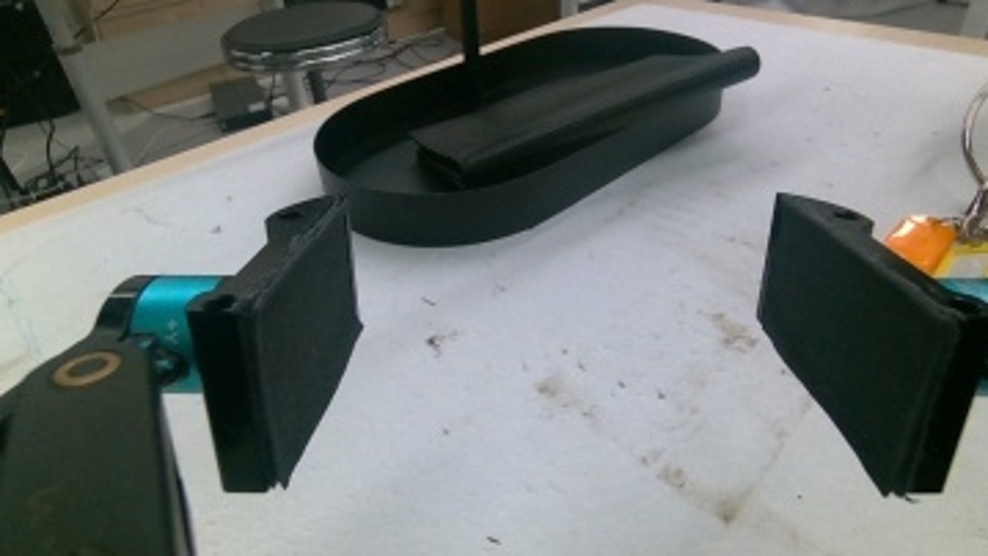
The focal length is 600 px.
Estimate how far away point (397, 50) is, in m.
2.60
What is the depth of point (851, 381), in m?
0.08
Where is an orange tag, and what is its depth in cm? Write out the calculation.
Position in the image: (920, 238)
Opposite edges: (901, 226), (945, 253)
Size in the image = √((945 - 901)² + (253 - 226)²) = 52 px
Physical size ≈ 2.1 cm
Distance = focal length · physical size / size in the image = 600 · 2.1 / 52 = 24.2 cm
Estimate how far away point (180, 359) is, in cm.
7.6
